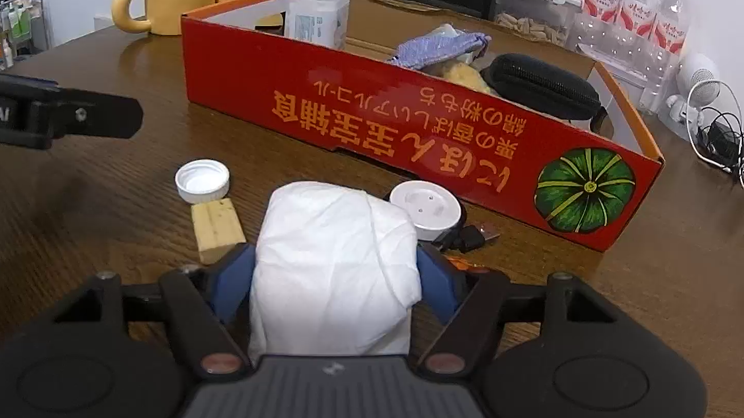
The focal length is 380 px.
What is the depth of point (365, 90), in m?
0.21
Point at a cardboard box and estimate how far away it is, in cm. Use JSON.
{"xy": [520, 162], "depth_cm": 19.3}
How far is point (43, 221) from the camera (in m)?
0.17
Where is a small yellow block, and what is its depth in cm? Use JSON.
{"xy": [218, 230], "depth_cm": 16.7}
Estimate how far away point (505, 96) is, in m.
0.21
